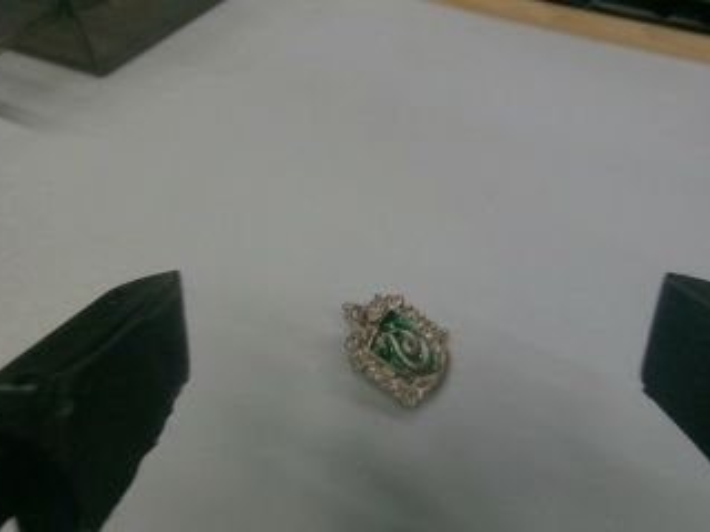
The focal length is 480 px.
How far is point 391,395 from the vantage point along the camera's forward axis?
6.13 inches

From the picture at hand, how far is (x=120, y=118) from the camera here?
0.25 m

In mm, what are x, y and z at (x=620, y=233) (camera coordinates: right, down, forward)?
(114, -14, 204)

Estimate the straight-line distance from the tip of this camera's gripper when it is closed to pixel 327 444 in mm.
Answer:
61

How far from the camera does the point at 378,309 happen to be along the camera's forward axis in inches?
6.34

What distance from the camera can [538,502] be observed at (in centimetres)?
13.6

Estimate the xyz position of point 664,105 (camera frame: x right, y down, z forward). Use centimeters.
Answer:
(17.6, -9.2, 26.9)

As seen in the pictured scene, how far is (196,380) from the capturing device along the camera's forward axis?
6.22 inches

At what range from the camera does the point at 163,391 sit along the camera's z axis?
80 millimetres

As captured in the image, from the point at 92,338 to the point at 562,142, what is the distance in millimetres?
239

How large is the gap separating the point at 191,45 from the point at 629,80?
0.27 m

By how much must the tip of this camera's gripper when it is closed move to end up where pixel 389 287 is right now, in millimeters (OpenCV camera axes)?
(2, 2, 72)

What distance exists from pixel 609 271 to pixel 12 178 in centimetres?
26.2

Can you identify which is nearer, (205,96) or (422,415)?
(422,415)

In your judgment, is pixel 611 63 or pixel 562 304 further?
pixel 611 63

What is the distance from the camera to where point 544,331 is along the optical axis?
0.564 ft

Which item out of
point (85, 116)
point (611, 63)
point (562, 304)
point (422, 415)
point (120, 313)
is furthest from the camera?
point (611, 63)

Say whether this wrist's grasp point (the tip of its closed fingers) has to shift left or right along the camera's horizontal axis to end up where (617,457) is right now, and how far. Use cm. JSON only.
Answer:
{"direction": "right", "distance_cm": 6.9}

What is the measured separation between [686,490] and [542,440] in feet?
0.14

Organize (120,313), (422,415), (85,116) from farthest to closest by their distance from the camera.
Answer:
(85,116) → (422,415) → (120,313)

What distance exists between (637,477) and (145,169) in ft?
0.74

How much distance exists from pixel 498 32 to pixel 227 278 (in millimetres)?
255

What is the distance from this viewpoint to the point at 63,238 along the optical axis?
7.75 inches

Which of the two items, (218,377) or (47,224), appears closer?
(218,377)

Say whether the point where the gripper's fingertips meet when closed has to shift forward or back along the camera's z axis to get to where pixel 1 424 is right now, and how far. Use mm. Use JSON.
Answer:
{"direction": "back", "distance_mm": 56}

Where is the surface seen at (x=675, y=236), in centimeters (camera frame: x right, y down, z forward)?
(13.8, -1.3, 20.4)

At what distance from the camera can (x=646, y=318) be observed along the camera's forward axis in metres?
0.18
